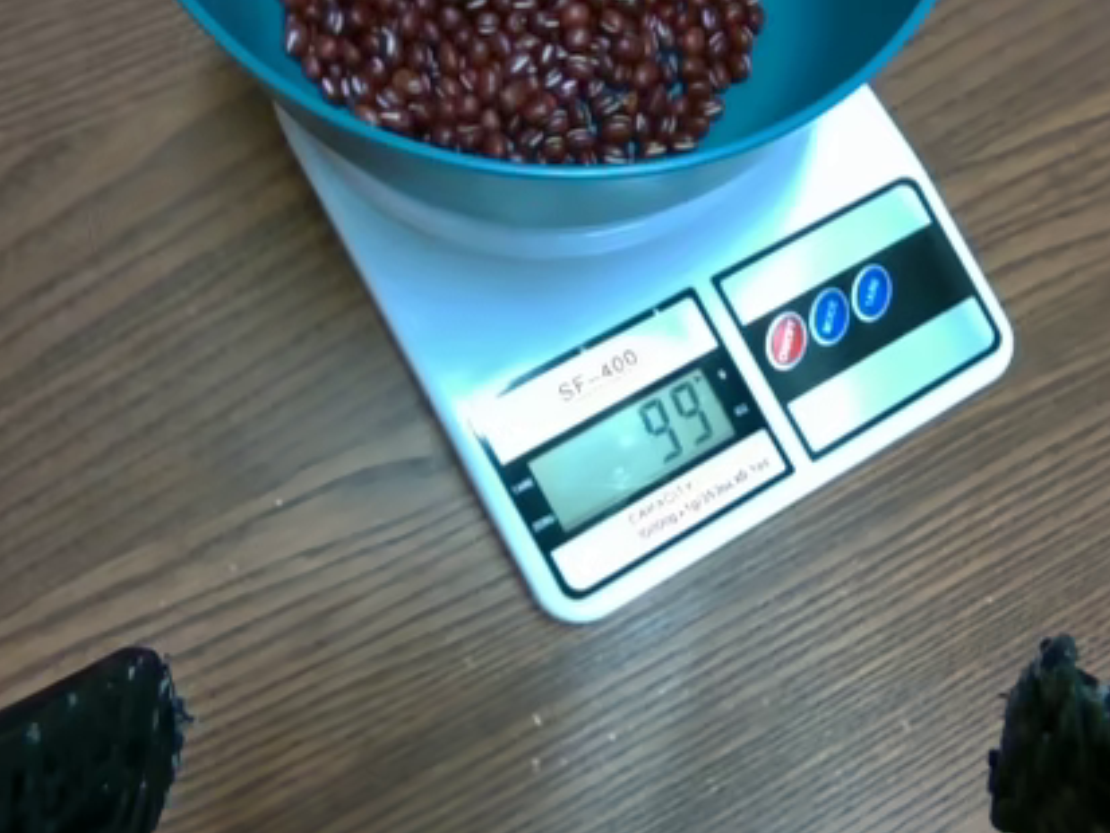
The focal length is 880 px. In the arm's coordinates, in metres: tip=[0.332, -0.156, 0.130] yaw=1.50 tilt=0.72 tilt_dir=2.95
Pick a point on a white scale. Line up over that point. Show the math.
White scale: at (751, 404)
Going straight down, the gripper lands at: (547, 658)
Gap right in the picture ≈ 0.051 m
Gap up in the picture ≈ 0.065 m
Picture right, in the arm's axes = (cos(yaw), sin(yaw)) = (cos(1.50), sin(1.50)) = (0.071, 0.997)
Picture up, in the arm's axes = (-sin(yaw), cos(yaw)) = (-0.997, 0.071)
Move = gap right × picture right + gap up × picture up = 0.051 × (0.071, 0.997) + 0.065 × (-0.997, 0.071) = (-0.061, 0.055) m
New position = tip + move = (0.332, -0.156) + (-0.061, 0.055) = (0.271, -0.101) m
Length of the move = √((-0.061)² + 0.055²) = 0.082 m
Lined up before moving (within 0.02 m)? 0.082 ≥ 0.02, so no
